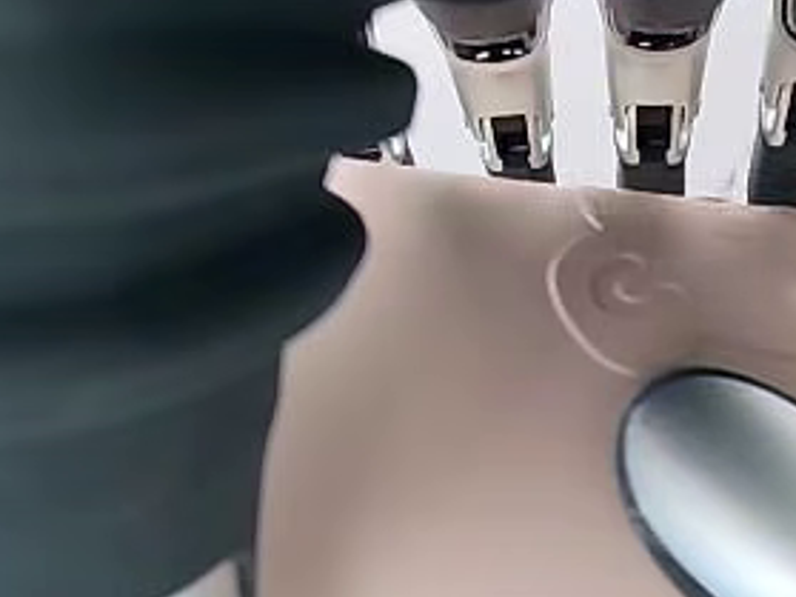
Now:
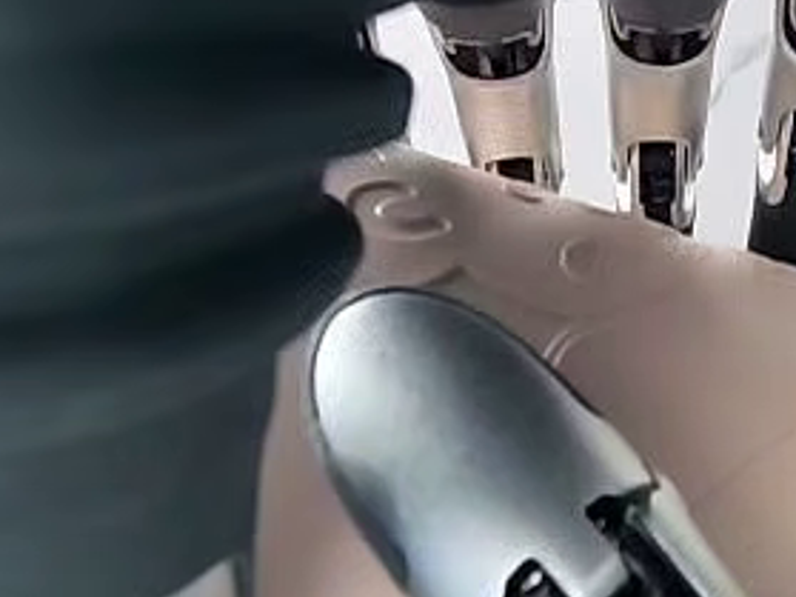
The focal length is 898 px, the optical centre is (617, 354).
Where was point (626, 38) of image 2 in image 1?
on the gripper
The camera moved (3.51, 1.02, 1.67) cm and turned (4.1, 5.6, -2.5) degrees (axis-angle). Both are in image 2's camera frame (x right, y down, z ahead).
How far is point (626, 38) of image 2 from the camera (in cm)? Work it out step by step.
In image 1: it moves with the camera, so can't triangulate
Depth: about 14.3 cm
